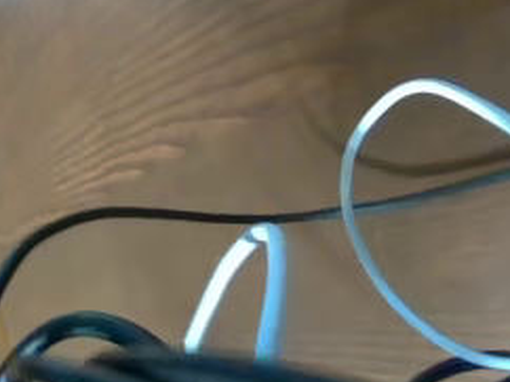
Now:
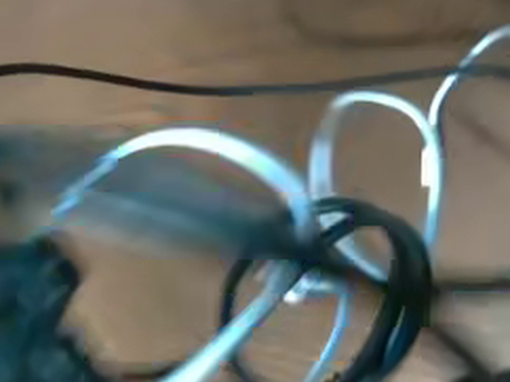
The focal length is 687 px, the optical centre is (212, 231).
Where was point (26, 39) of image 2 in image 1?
[33, 87]
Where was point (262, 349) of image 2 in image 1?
out of view
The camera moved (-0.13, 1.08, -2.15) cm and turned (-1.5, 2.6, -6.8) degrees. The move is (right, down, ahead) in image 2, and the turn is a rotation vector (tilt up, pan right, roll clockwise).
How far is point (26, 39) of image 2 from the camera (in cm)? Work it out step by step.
Same point in image 1: (33, 87)
Lens distortion: small
Without the rotation = (33, 87) rotated by (1.5, -2.6, 6.8) degrees = (18, 44)
Parallax in x = 18 - 26 = -8 px, too small to triangulate
Depth by eye ≈ 64.3 cm
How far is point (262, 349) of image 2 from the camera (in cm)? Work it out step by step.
Same point in image 1: out of view, so can't triangulate
Depth by eye ≈ 43.0 cm
